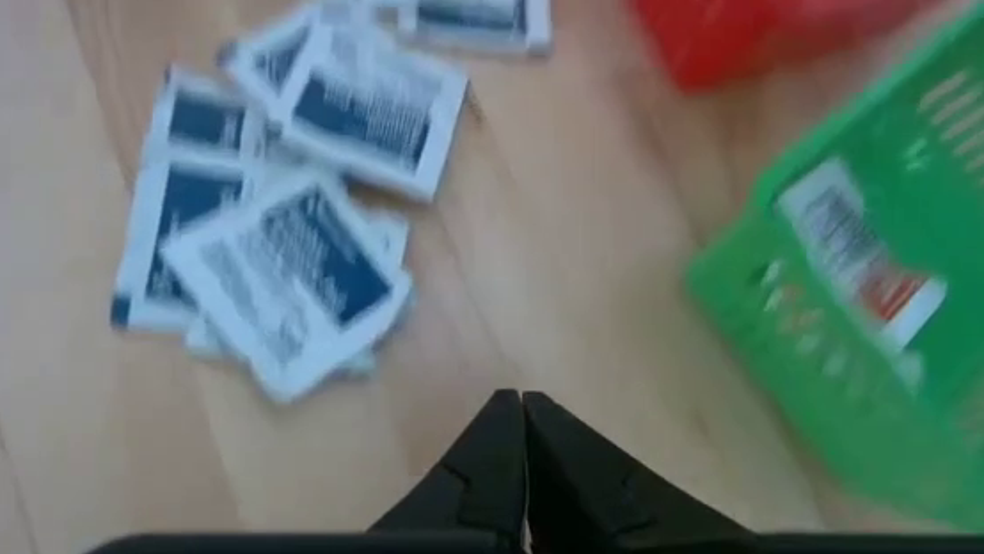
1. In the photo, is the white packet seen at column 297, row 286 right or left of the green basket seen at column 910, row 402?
left
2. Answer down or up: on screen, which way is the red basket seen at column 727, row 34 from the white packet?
up
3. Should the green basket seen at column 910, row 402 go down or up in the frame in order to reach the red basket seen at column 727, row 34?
up
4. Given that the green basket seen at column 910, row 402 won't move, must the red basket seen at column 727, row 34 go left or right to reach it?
right
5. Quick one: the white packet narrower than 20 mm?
no
